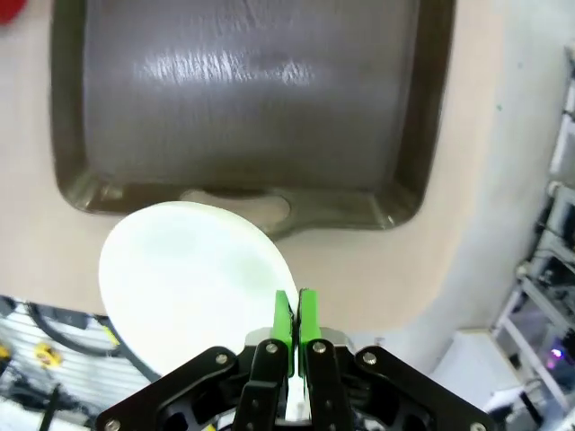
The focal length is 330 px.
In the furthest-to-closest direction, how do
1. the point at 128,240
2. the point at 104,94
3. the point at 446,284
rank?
1. the point at 446,284
2. the point at 104,94
3. the point at 128,240

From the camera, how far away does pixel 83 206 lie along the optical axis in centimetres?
21.6

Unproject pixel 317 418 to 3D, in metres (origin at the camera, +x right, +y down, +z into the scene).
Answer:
(0.006, 0.048, 0.069)

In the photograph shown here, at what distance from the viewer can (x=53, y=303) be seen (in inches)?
11.45

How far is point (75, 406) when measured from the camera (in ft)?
1.764

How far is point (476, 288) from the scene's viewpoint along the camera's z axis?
59.39 inches

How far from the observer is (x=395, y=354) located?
167.7cm

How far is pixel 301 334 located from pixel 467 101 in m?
0.235

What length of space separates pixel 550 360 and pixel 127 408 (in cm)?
205.9

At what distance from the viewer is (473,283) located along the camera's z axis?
1.487 m

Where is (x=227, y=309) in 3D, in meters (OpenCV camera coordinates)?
(-0.035, 0.047, 0.170)

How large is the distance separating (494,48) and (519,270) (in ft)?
5.626

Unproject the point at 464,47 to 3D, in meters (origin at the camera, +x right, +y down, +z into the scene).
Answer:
(0.140, -0.142, 0.212)

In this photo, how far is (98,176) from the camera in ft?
0.763

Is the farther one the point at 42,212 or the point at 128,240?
the point at 42,212

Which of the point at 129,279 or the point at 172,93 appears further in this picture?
the point at 172,93

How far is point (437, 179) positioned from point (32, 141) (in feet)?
1.171

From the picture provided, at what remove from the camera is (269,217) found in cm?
24.6

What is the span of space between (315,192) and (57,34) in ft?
0.775

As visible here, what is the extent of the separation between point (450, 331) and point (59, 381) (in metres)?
1.825

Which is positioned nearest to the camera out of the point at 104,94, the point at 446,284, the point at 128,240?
the point at 128,240

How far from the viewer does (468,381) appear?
1488mm

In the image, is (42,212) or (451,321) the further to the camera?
(451,321)
